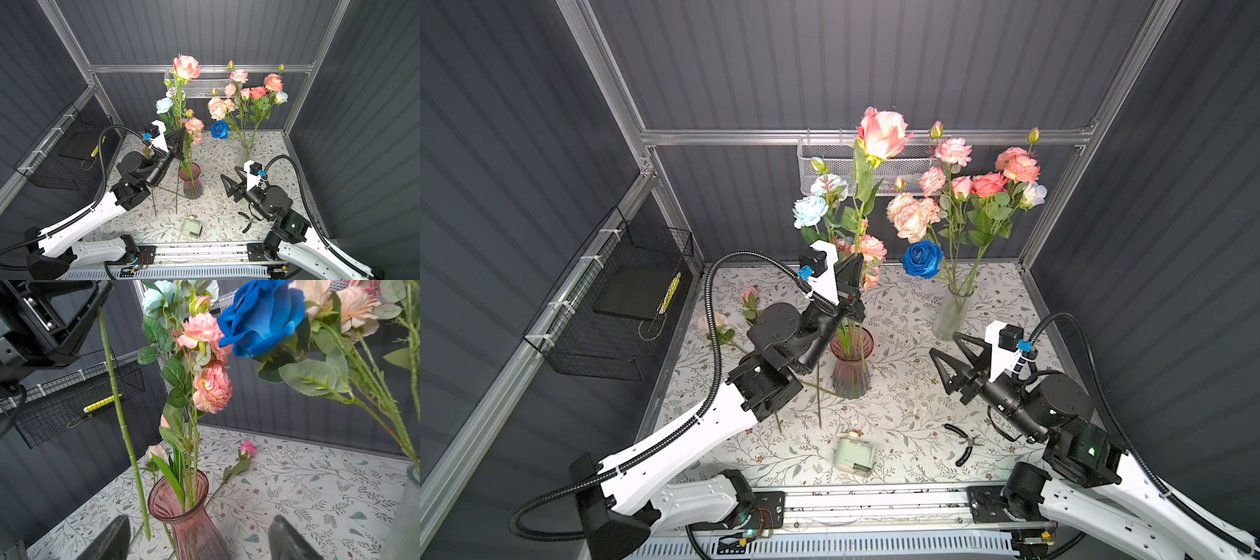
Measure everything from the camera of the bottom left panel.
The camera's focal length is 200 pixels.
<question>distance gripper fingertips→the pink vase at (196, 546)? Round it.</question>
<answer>26 centimeters</answer>
